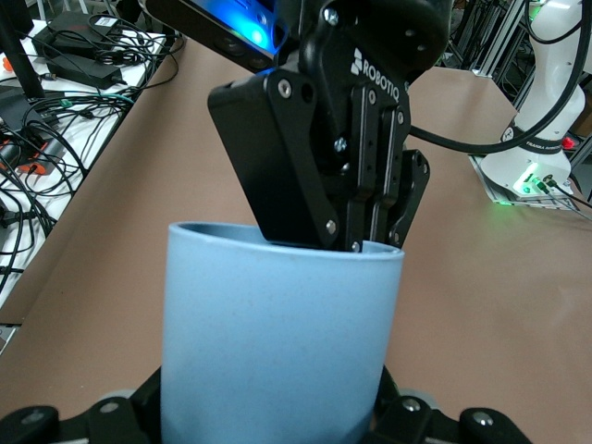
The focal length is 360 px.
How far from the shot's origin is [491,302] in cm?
64.9

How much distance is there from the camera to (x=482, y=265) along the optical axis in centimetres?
71.0

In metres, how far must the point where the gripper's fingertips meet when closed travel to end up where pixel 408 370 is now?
0.450

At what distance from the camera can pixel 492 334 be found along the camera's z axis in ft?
1.985

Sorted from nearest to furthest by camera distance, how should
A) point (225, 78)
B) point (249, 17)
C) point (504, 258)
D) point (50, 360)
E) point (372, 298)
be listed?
point (372, 298)
point (249, 17)
point (50, 360)
point (504, 258)
point (225, 78)

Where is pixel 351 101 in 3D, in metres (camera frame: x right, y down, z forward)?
(0.021, -0.050, 0.143)

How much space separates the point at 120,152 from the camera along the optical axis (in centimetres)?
82.8

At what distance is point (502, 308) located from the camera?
2.112 ft

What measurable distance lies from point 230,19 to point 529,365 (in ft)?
2.157

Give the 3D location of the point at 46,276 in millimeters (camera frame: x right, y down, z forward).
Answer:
(-414, 82, 583)

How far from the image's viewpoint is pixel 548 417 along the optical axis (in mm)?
518

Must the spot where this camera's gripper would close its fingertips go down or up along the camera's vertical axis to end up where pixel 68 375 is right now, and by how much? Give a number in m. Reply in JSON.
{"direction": "down", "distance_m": 0.140}

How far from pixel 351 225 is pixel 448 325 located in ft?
1.800

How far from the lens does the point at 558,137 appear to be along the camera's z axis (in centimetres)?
77.8

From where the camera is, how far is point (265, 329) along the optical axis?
8.9 centimetres

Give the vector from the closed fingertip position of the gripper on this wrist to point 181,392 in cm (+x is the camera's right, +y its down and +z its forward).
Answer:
(-2.2, -1.6, -6.5)

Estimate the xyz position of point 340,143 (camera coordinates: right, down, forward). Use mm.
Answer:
(16, -32, 140)

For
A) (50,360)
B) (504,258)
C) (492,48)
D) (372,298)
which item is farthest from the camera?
(492,48)

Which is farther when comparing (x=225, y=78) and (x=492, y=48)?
(x=492, y=48)

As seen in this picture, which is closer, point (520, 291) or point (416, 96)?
point (520, 291)

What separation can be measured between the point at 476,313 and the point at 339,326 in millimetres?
632

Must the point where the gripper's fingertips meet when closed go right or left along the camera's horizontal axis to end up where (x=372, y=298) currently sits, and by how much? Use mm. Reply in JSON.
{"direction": "right", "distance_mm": 30}

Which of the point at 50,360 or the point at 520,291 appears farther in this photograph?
the point at 520,291

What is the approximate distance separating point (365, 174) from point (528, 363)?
1.977 feet

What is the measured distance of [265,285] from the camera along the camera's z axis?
0.286 ft

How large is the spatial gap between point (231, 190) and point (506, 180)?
657 mm
